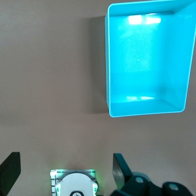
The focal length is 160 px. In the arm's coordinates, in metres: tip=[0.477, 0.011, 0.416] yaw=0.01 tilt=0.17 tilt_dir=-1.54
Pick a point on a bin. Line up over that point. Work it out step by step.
Bin: at (147, 109)
Where the gripper would land: (73, 81)
Error right in the image ≈ 0.244 m
Error up in the image ≈ -0.084 m
Image right, in the arm's axes = (cos(yaw), sin(yaw)) = (cos(0.01), sin(0.01)) = (1.000, 0.010)
Image up, in the arm's axes = (-sin(yaw), cos(yaw)) = (-0.010, 1.000)
Move = error right × image right + error up × image up = 0.244 × (1.000, 0.010) + (-0.084) × (-0.010, 1.000) = (0.245, -0.082) m
Target = tip + move = (0.477, 0.011) + (0.245, -0.082) = (0.722, -0.071) m
Distance to move = √(0.245² + (-0.082)²) = 0.258 m
Already lined up (within 0.02 m)? 0.258 ≥ 0.02, so no
